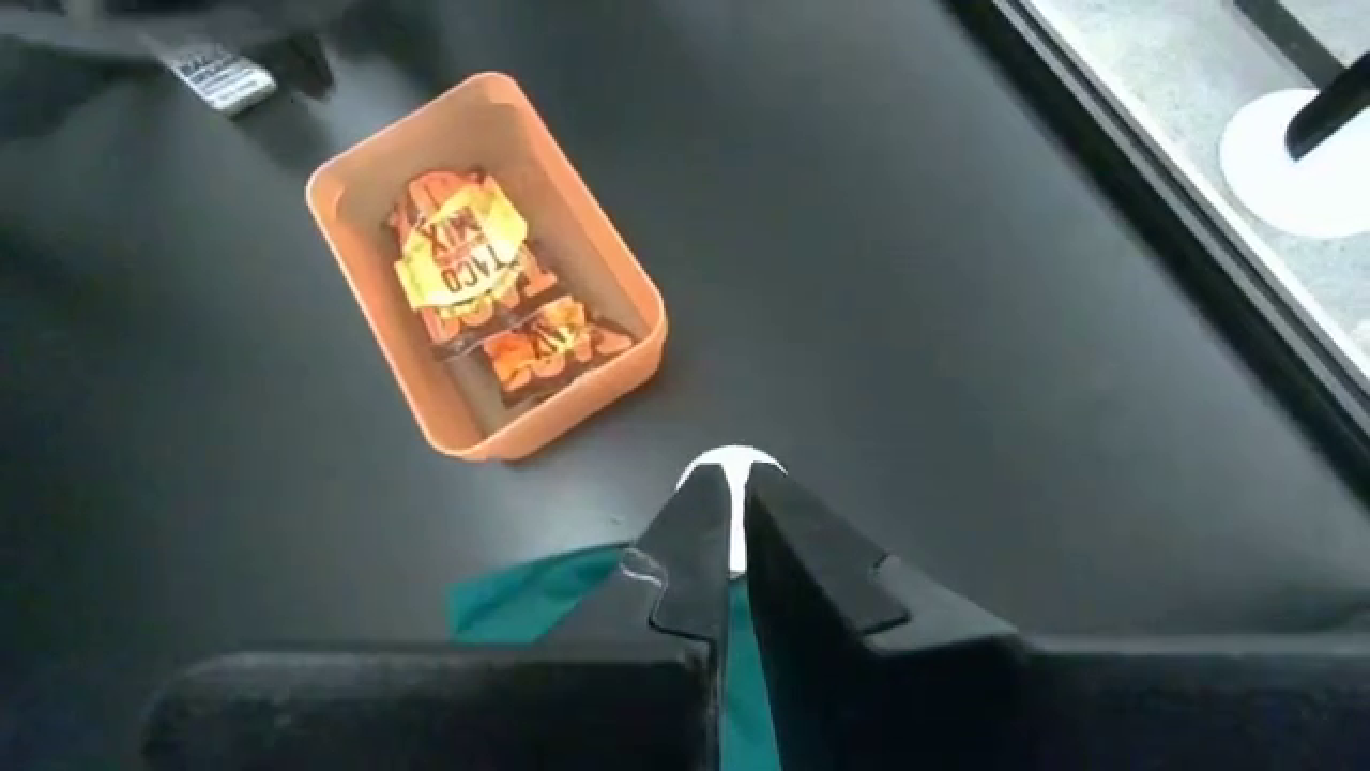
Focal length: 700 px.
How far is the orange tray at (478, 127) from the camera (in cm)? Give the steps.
Actual size: about 19.1 cm
Edges: (400, 121), (576, 423)
Apparent size = sqrt((576 - 400)^2 + (423 - 121)^2) = 350 px
Distance = focal length * actual size / apparent size = 700 * 19.1 / 350 = 38.2 cm
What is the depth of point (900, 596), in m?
0.066
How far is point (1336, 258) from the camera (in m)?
1.217
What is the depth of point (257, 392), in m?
0.408
